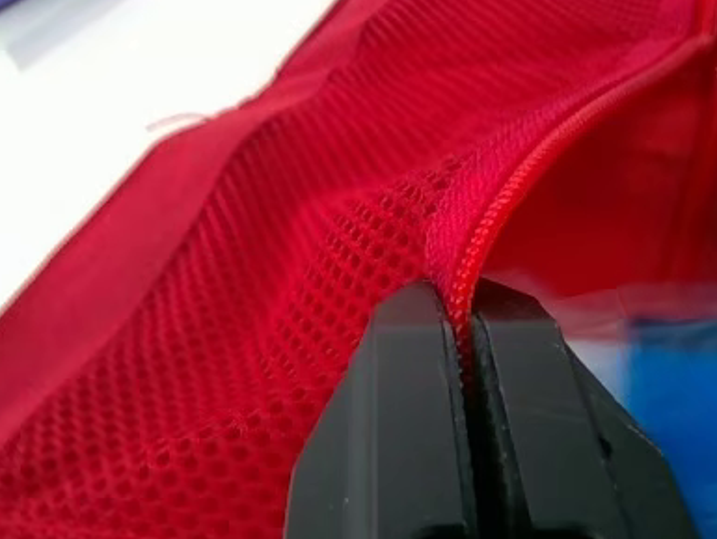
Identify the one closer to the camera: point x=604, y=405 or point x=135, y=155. point x=604, y=405
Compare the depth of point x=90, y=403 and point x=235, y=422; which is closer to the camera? point x=235, y=422
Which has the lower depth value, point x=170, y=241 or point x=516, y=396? point x=516, y=396
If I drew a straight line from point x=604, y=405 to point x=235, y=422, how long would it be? 0.067 m
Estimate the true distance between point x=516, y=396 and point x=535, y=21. 0.164 m
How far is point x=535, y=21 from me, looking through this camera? 0.204 m
